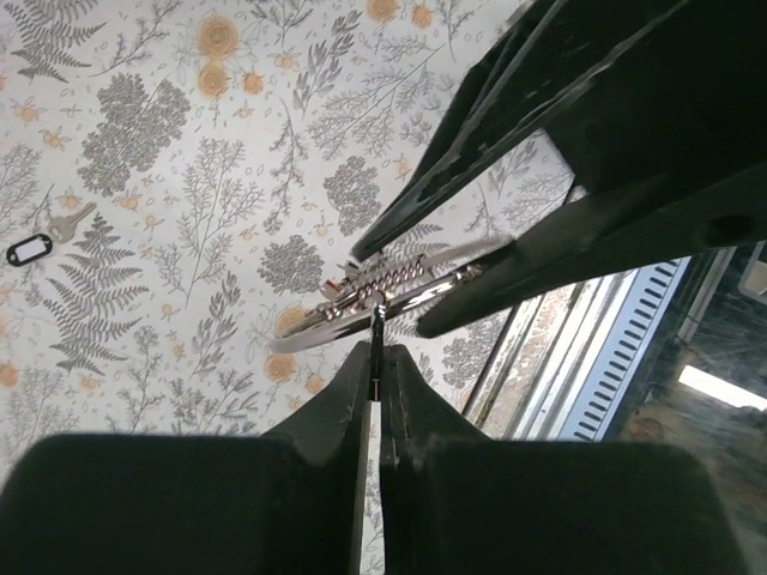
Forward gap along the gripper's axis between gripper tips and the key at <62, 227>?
About 10.2 in
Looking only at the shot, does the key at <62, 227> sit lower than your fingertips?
No
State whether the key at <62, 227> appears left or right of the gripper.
Left
